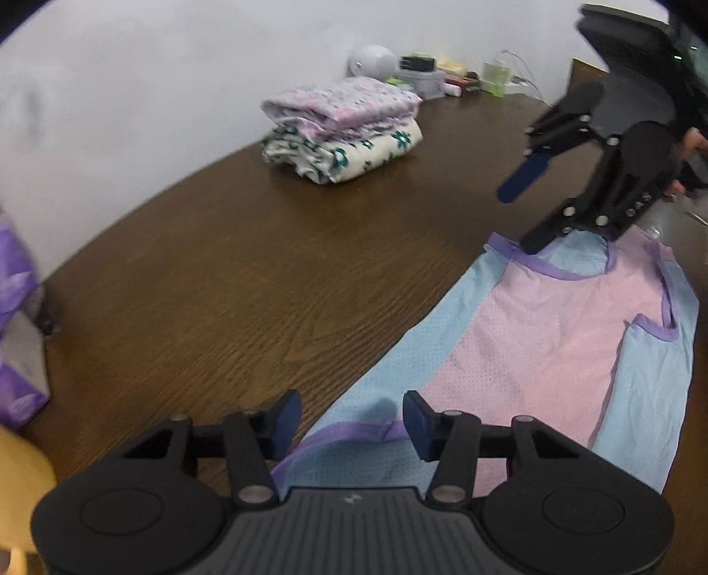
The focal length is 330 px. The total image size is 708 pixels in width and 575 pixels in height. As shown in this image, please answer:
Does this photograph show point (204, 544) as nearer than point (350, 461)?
Yes

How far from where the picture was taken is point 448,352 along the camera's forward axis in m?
0.21

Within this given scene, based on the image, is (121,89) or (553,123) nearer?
(553,123)

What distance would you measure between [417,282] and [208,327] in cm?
16.5

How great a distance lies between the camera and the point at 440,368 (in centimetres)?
20.0

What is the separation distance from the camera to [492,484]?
15.4cm

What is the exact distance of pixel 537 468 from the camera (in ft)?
0.20

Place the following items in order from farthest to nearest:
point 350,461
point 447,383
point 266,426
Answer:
1. point 447,383
2. point 350,461
3. point 266,426

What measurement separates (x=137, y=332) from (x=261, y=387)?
0.13m

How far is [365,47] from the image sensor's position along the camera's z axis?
448 mm

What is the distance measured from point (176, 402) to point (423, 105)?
25.96 inches

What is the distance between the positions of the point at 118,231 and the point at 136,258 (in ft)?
0.30

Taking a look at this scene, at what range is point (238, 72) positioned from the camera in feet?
1.20

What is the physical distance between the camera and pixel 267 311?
0.792 ft

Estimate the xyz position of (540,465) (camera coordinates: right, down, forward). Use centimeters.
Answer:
(4.3, 3.4, 6.2)

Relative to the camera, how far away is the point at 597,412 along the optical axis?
6.79 inches

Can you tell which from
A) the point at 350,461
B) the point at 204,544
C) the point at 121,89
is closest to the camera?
the point at 204,544

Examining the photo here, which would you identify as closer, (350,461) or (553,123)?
(350,461)

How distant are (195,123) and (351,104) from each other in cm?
24.5

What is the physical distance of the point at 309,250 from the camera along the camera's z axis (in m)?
0.28

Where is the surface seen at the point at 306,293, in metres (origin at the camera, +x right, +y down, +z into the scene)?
(-0.036, -0.021, 0.250)

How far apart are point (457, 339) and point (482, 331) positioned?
0.82 inches

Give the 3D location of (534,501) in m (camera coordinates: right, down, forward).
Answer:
(0.036, 0.036, 0.051)
